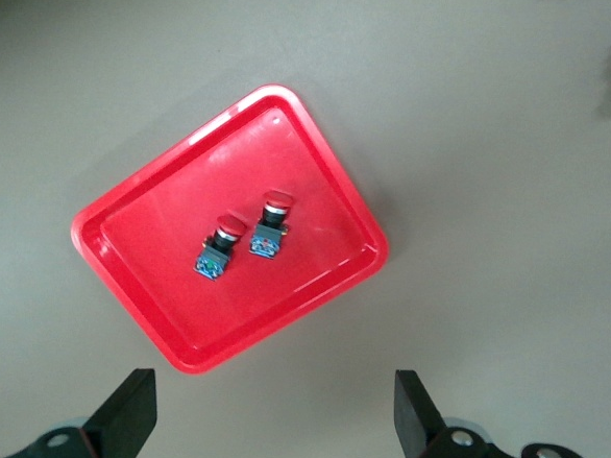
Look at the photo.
How far forward is the red tray at x=140, y=236, measured from the fingertips along where the gripper points? Report lengths in cm. Number only. 36.4
Find the left/right offset of the red tray at x=140, y=236 relative to the tips of the gripper. Report lengths in cm. Number only. Positive means right. -20.2
Along the gripper frame's vertical axis, how far is the red tray at x=140, y=236 from where the gripper points? Report lengths in cm. Number only. Positive means down. -1.7
